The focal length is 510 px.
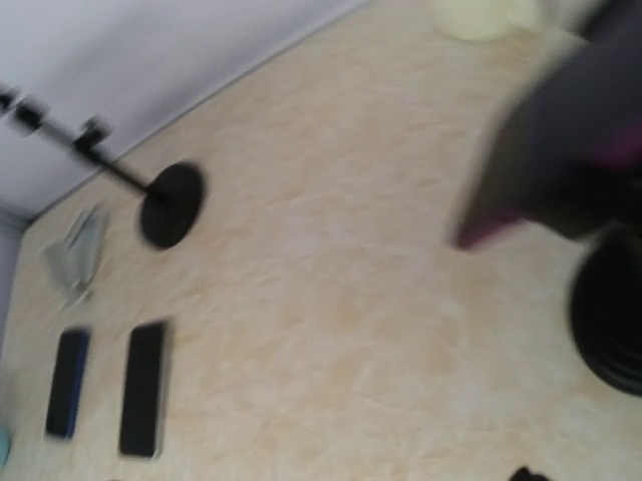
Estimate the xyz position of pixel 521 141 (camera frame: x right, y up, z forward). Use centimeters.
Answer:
(6.8, 3.3, 16.1)

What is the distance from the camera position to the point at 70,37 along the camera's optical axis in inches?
23.17

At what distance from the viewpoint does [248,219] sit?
532 millimetres

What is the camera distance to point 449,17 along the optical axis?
1.412 feet

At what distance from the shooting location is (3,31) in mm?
564

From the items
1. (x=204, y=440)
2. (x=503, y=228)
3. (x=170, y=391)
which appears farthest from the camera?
(x=170, y=391)

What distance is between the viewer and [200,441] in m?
0.46

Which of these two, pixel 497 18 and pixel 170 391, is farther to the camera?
pixel 170 391

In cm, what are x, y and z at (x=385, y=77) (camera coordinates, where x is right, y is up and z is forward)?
(6.9, 16.2, 49.1)

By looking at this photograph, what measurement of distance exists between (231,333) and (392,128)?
0.25 m

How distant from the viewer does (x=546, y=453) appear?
0.29 metres

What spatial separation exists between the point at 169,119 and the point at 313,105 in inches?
11.77

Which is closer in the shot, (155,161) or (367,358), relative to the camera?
(367,358)

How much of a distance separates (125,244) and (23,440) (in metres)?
0.34

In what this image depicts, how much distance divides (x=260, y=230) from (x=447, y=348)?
0.773 ft

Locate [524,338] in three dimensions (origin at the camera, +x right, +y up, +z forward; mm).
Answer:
(140, -65, 326)

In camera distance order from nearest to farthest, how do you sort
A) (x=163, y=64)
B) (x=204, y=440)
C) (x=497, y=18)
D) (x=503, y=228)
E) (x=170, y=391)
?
1. (x=503, y=228)
2. (x=497, y=18)
3. (x=204, y=440)
4. (x=170, y=391)
5. (x=163, y=64)

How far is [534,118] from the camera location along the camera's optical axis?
15.9cm

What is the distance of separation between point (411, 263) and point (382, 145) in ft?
0.40

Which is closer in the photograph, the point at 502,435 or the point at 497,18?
the point at 502,435

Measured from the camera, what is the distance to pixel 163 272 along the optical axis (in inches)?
23.22

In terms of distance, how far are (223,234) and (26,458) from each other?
456mm

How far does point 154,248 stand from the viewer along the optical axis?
605 millimetres
